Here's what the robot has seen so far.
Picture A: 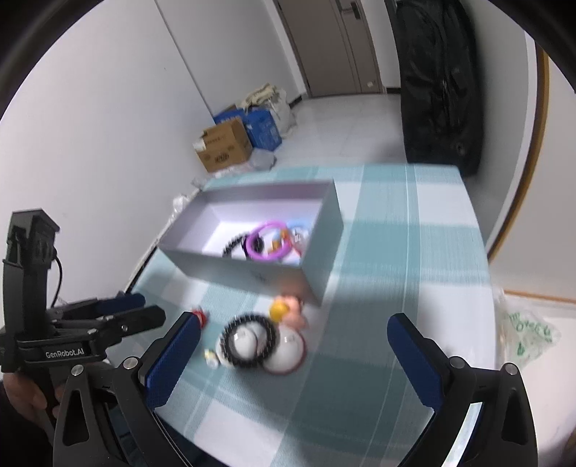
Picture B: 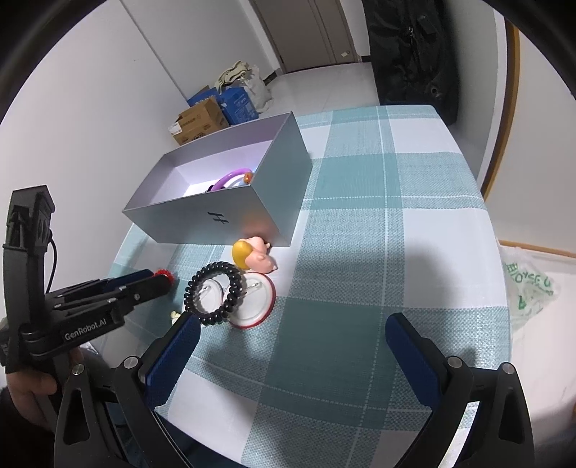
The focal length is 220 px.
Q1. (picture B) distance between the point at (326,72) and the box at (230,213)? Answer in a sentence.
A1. The distance from the point at (326,72) to the box at (230,213) is 86.1 inches.

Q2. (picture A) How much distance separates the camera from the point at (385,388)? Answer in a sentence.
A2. Judging by eye, the point at (385,388) is 4.6 inches from the camera.

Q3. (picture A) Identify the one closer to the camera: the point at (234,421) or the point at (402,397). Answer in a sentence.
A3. Between the point at (402,397) and the point at (234,421), the nearer to the camera turns out to be the point at (402,397).

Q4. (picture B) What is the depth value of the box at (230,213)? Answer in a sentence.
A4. The z-distance from the camera to the box at (230,213) is 5.6 inches.

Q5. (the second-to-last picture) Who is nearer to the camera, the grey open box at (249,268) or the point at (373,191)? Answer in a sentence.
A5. When the grey open box at (249,268) and the point at (373,191) are compared by distance to the camera, the closer is the grey open box at (249,268).

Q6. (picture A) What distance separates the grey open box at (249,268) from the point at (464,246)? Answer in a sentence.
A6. The vector from the grey open box at (249,268) to the point at (464,246) has a length of 7.9 inches.

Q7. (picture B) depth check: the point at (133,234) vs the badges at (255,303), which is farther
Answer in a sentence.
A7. Of the point at (133,234) and the badges at (255,303), the one sitting further away is the point at (133,234).

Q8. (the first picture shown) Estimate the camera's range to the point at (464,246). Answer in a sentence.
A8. From the lens, the point at (464,246) is about 6.6 inches away.

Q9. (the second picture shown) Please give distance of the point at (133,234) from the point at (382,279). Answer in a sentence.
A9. The vector from the point at (133,234) to the point at (382,279) has a length of 13.0 inches.

